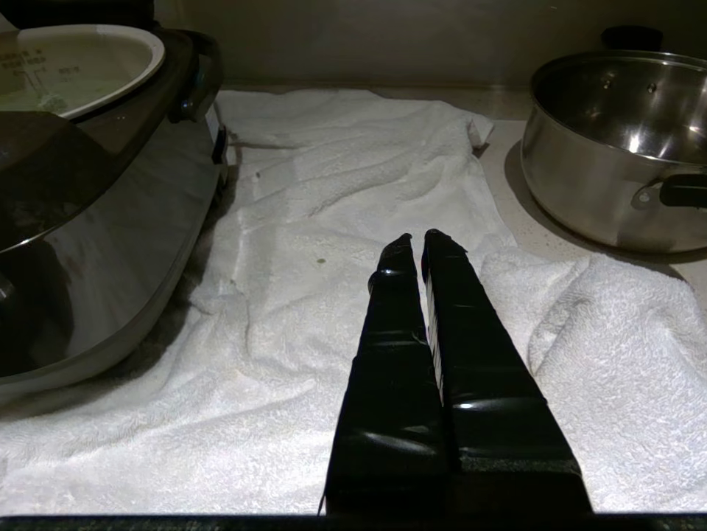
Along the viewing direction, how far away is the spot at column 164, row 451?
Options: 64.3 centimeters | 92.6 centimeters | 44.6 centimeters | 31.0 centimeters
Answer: 31.0 centimeters
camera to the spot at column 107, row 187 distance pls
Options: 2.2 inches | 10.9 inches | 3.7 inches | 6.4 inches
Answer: 10.9 inches
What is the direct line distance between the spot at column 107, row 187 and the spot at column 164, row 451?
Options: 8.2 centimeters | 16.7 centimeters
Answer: 16.7 centimeters
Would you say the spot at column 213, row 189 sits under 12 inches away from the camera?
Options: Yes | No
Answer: No
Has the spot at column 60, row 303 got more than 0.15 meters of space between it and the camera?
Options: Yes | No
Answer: Yes
